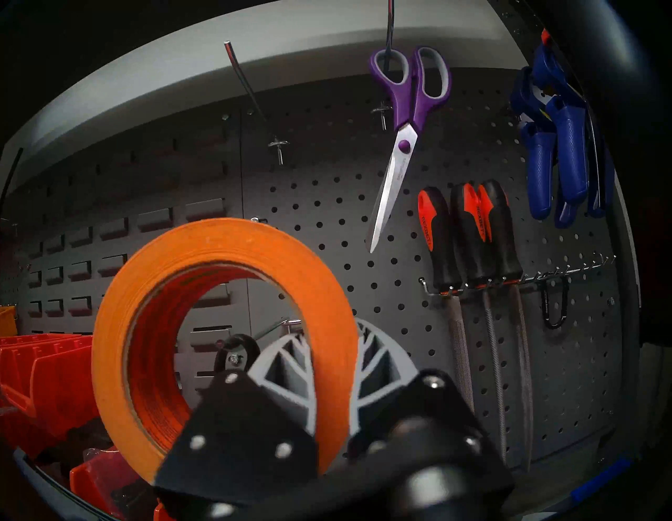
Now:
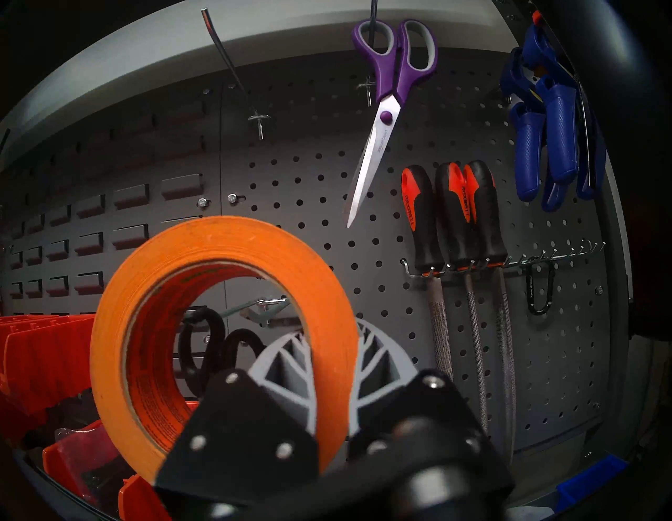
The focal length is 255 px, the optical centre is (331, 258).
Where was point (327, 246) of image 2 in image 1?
[347, 266]
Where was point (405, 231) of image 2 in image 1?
[423, 250]
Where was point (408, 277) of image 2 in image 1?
[426, 295]
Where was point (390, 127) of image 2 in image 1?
[408, 156]
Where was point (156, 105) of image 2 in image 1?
[176, 130]
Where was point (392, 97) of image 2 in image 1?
[409, 125]
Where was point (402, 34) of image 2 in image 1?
[416, 62]
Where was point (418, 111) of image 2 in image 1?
[432, 132]
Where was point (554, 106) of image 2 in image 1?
[564, 127]
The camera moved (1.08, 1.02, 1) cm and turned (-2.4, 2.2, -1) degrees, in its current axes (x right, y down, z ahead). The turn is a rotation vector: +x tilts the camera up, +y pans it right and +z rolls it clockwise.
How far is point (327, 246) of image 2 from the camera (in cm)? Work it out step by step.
Match in image 1: (347, 266)
Lens distortion: small
Without the rotation = (347, 266) rotated by (2.4, -2.2, 1) degrees = (337, 256)
Shift in x = 337 - 327 = 10 px
Pixels from centre = 337 - 331 = 6 px
Depth = (focal length * move right - pixels from centre * move ahead) / shift = (255 * 1.08 - 6 * 1) / 10 = (275.4 - 6) / 10 = 269.4 / 10 = 26.9 cm
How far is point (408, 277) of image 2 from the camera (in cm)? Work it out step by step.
Match in image 1: (426, 295)
Lens distortion: small
Without the rotation = (426, 295) rotated by (2.4, -2.2, 1) degrees = (414, 285)
Shift in y = 285 - 277 = 8 px, too small to triangulate
Estimated depth: about 26.1 cm
